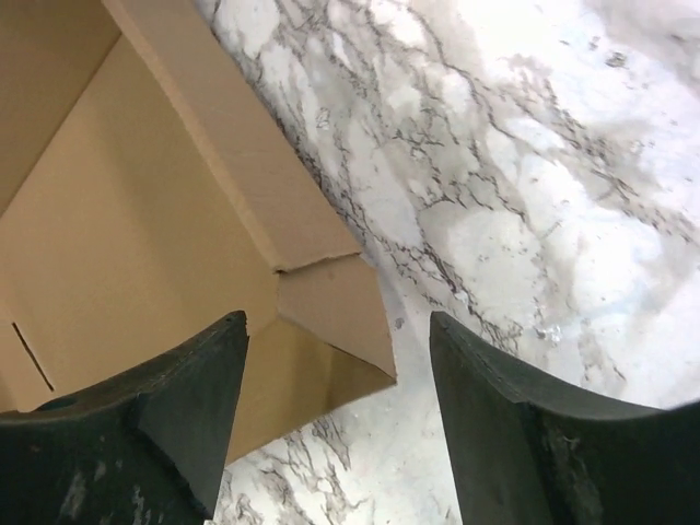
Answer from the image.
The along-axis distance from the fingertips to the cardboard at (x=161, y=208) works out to 11.3 centimetres.
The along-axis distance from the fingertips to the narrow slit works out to 8.8 centimetres.
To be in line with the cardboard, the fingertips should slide 11.0 centimetres to the left.
